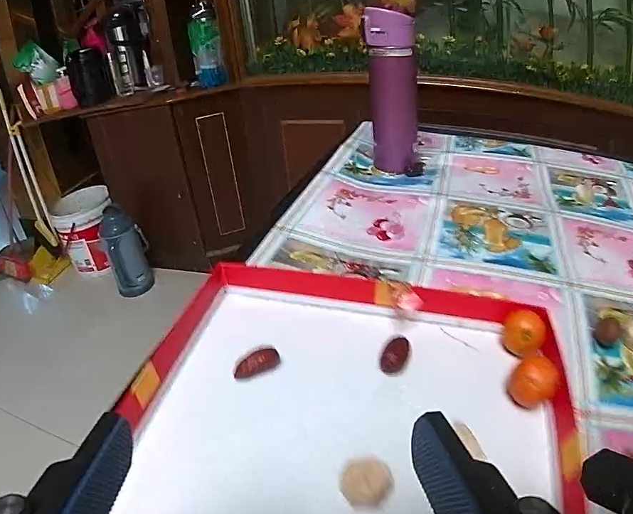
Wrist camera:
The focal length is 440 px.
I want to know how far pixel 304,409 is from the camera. 25.2 centimetres.
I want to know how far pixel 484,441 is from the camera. 22.8 centimetres.
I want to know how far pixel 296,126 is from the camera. 142.2 centimetres.
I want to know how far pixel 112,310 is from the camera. 153.9 centimetres.
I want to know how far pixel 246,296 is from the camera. 34.3 centimetres.
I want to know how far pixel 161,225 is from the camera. 163.0 centimetres.
